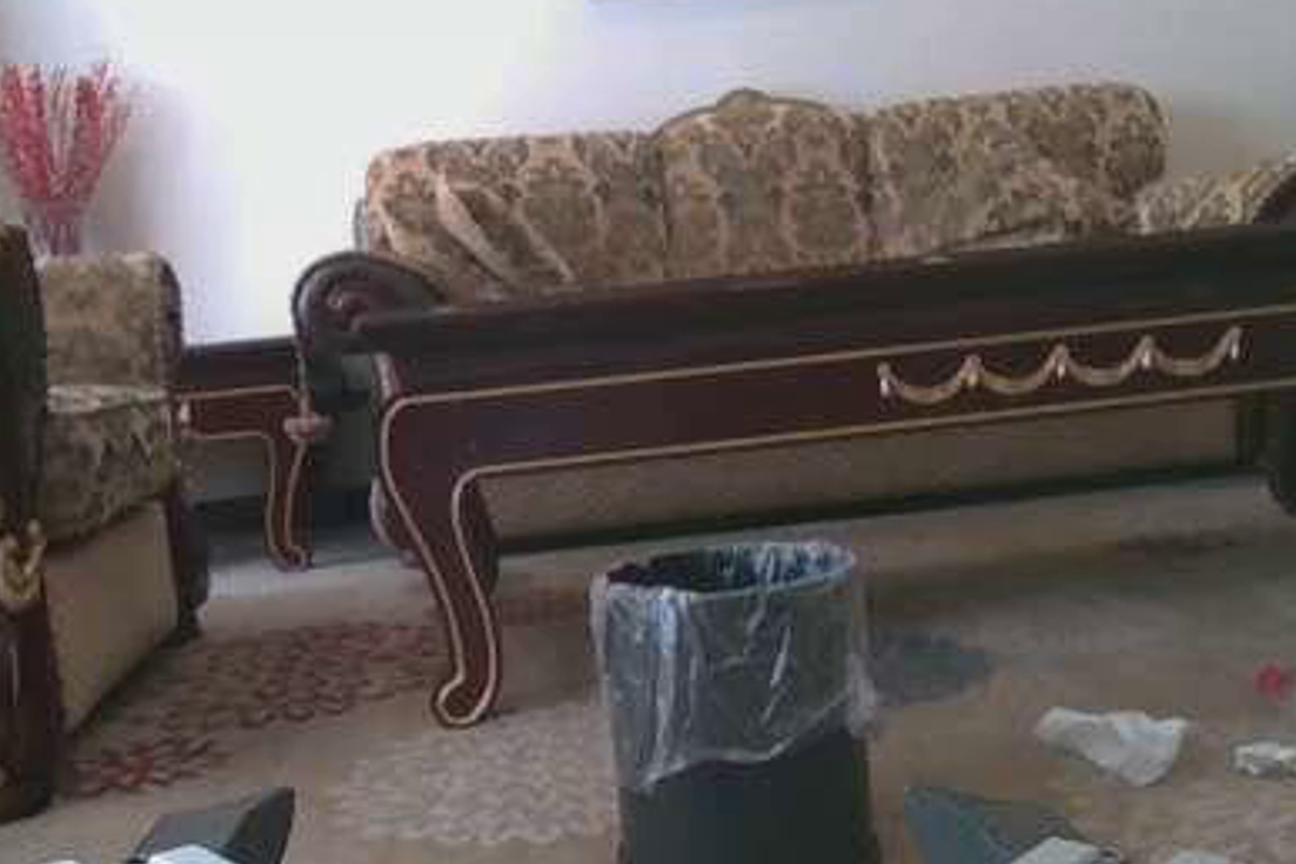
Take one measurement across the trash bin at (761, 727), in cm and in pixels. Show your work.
Physical size ≈ 20.8 cm
Opposite edges: (613, 743), (873, 715)
Size in the image = √((873 - 613)² + (743 - 715)²) = 262 px
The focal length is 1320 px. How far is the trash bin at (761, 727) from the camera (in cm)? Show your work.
Depth = focal length × physical size / size in the image = 1320 × 20.8 / 262 = 104.8 cm
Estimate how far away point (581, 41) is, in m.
3.539
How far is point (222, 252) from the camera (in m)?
3.565
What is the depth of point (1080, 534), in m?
2.392
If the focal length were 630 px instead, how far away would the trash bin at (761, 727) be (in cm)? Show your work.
Depth = focal length × physical size / size in the image = 630 × 20.8 / 262 = 50.0 cm
